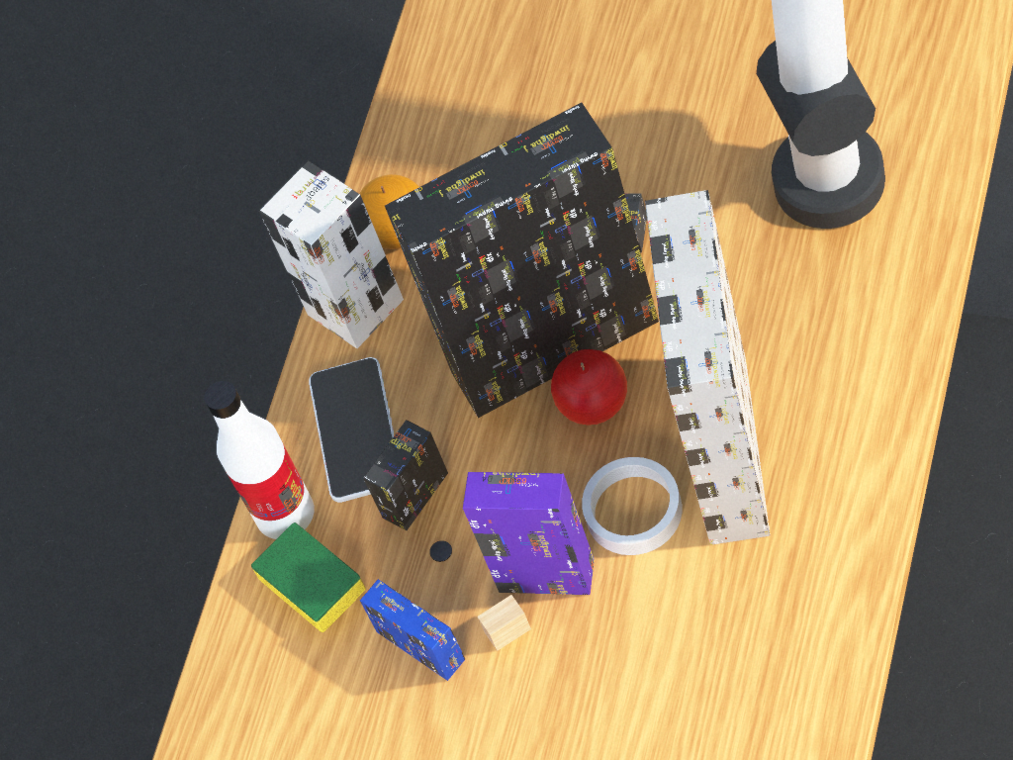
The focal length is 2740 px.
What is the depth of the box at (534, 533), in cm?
261.7
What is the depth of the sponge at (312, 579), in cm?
271.2
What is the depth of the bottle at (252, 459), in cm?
256.6
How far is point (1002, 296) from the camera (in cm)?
356.9
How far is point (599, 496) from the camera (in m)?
2.640
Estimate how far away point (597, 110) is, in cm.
287.6
